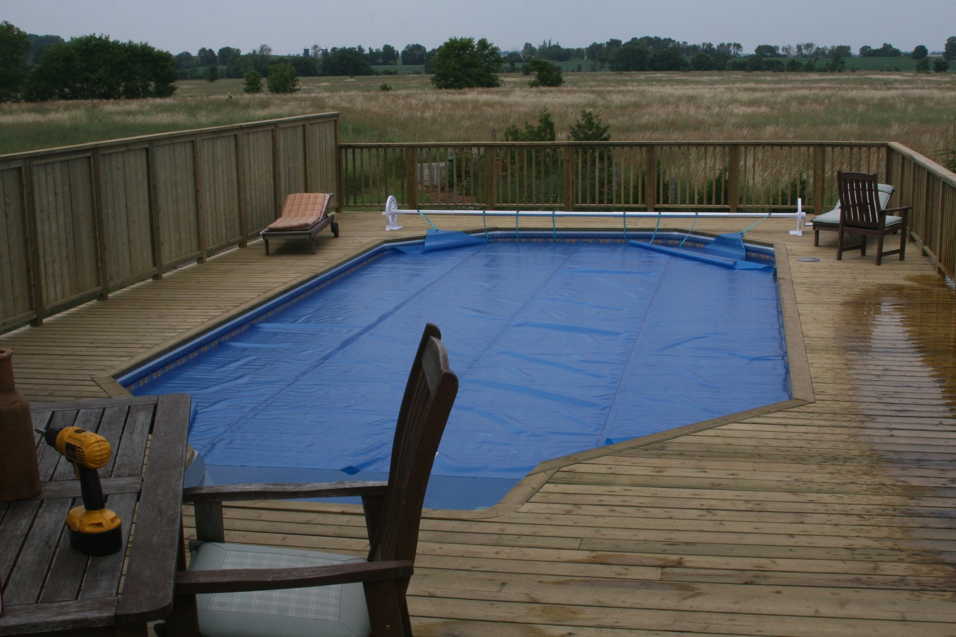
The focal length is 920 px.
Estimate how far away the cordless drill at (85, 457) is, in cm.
180.4
